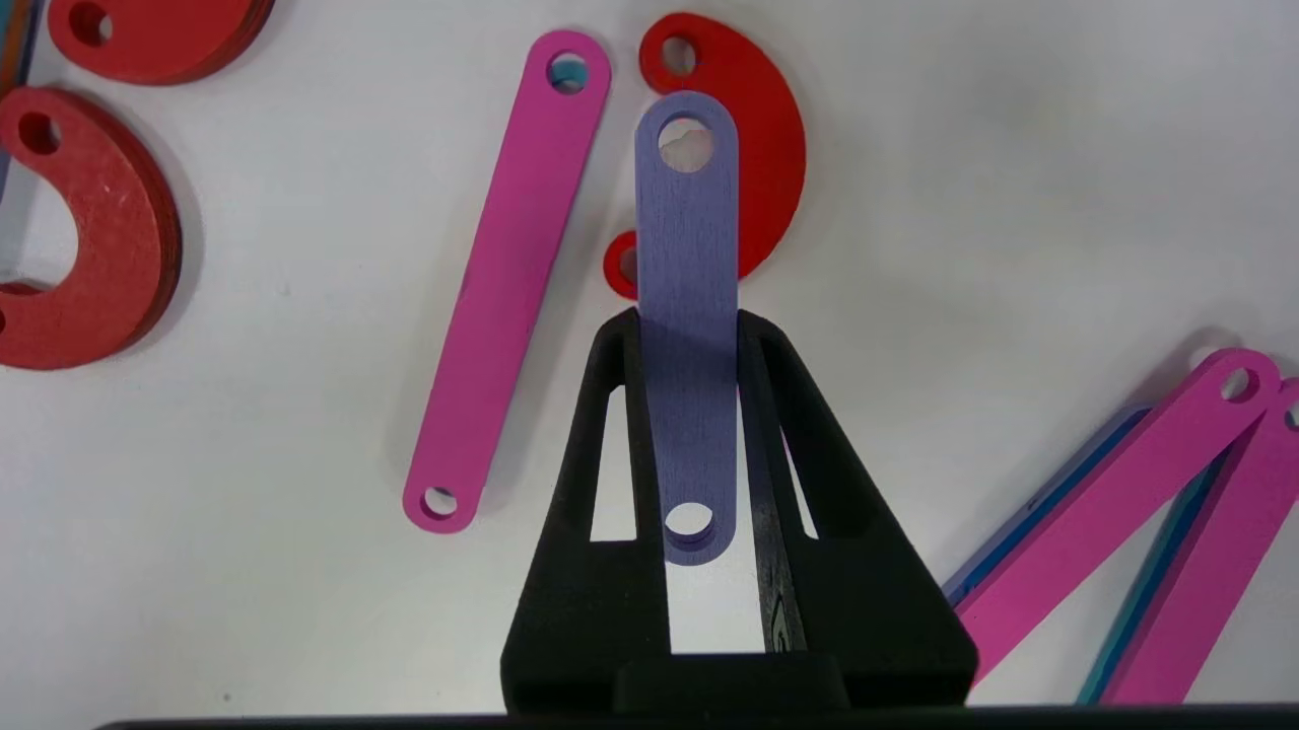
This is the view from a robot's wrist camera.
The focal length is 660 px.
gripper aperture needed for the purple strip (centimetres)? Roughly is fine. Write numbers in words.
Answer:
Two centimetres.
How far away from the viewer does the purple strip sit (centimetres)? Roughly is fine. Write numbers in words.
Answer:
Twelve centimetres.
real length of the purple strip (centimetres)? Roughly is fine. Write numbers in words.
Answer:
Nine centimetres.
